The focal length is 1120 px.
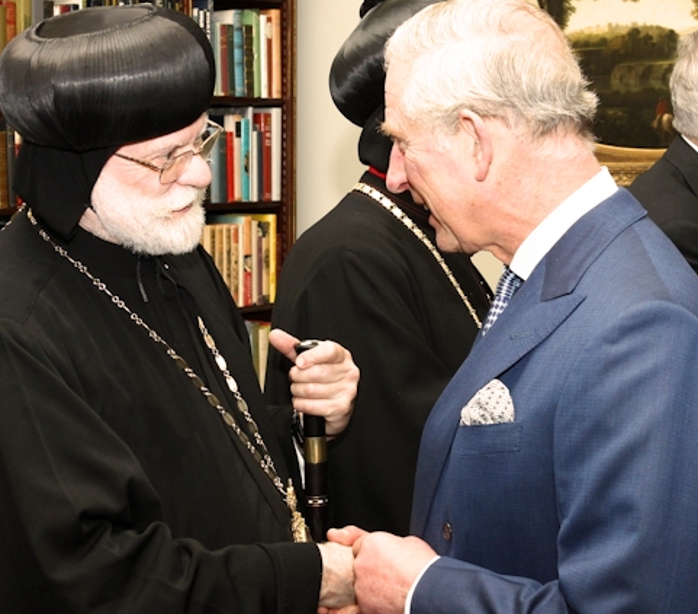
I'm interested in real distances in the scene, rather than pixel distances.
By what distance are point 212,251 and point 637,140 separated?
203 centimetres

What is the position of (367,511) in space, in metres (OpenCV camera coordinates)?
(0.04, 0.46, 2.50)

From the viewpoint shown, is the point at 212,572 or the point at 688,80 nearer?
the point at 212,572

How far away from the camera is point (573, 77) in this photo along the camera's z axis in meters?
1.62

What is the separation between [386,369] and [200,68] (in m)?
0.81

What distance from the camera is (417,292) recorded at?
2.59 m

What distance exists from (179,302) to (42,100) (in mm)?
496

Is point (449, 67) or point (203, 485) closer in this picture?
point (449, 67)

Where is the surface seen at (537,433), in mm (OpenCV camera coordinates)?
(253, 170, 1507)

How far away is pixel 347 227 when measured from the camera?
2596 millimetres

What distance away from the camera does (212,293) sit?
233 cm

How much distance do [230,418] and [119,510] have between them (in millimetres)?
396

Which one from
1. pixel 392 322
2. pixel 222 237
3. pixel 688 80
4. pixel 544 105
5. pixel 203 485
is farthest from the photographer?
pixel 222 237

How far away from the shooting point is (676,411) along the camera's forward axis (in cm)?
137

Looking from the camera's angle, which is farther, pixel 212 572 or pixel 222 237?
pixel 222 237

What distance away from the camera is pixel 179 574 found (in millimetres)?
1771

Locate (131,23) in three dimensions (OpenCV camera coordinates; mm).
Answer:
(-373, -485, 1931)

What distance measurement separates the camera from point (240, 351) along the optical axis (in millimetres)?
2261

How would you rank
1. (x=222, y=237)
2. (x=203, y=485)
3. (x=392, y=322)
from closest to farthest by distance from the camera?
(x=203, y=485) < (x=392, y=322) < (x=222, y=237)

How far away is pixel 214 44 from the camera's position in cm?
532

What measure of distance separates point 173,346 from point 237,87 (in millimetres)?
3525

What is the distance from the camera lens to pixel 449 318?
2617mm

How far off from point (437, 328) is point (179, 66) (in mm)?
953
